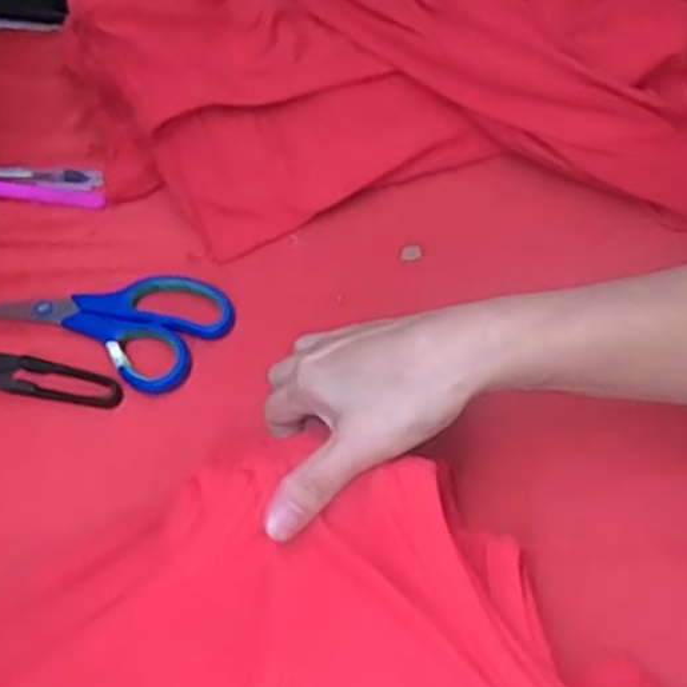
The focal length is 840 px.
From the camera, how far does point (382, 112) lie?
52.0cm

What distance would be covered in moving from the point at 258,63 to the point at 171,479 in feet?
0.85

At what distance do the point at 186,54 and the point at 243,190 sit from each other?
0.09m

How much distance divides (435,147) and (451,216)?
4.5 cm

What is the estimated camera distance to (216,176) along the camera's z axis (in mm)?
509

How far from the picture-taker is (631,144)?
1.575ft

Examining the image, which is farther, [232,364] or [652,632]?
[232,364]

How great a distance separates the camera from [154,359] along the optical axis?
1.542 feet

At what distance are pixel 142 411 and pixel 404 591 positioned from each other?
19.2 cm

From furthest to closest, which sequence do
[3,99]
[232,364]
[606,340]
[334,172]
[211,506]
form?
[3,99]
[334,172]
[232,364]
[211,506]
[606,340]

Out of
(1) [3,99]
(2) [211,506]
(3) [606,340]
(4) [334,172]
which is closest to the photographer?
(3) [606,340]

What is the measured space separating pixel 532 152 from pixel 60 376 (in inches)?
11.92

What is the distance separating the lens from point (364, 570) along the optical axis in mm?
343

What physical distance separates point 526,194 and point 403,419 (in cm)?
21.2

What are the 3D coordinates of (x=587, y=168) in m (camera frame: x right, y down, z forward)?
(0.144, -0.103, 0.491)

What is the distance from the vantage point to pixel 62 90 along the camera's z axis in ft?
1.96

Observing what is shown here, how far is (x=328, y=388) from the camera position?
0.37 m

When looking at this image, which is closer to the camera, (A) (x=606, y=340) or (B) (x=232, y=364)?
(A) (x=606, y=340)

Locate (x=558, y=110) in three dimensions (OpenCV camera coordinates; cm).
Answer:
(12.5, -13.6, 48.8)

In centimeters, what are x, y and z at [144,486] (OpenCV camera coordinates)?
(-10.1, 7.3, 42.8)

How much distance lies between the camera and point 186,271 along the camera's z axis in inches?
20.10

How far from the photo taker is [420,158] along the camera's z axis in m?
0.51
